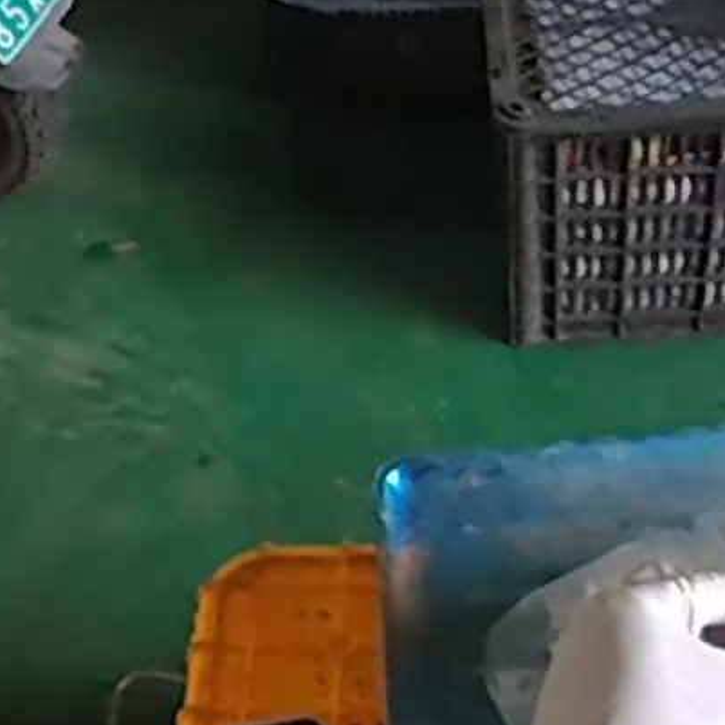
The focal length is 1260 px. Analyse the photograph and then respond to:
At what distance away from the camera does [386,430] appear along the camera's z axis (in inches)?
49.99

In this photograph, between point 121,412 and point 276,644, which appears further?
point 121,412

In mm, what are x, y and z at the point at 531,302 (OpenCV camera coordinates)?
(177, -65, 1338)

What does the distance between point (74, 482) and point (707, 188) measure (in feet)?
2.281

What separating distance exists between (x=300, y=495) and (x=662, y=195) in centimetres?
45.9

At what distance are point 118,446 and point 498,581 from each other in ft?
2.337

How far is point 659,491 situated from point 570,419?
59.5 cm

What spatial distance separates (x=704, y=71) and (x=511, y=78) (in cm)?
18.6

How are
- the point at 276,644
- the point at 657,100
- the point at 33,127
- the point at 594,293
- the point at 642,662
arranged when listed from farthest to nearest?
the point at 33,127
the point at 594,293
the point at 657,100
the point at 276,644
the point at 642,662

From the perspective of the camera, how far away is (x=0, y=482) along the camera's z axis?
1305 mm

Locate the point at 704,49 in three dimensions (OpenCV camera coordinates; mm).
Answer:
(338, -310, 1242)

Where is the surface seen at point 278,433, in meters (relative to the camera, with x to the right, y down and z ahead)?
(-0.087, 0.072, 1.302)

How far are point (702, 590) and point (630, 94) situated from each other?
839mm

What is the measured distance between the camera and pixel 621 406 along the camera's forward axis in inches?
51.17

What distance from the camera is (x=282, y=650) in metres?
0.787

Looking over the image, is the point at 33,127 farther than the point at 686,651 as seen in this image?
Yes

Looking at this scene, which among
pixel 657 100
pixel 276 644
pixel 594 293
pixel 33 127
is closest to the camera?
pixel 276 644

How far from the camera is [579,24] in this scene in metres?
1.287

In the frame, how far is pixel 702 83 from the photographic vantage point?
120.4 cm

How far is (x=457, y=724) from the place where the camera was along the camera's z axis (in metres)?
0.635

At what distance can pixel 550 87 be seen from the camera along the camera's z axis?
1230 mm

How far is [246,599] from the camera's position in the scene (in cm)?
81.1
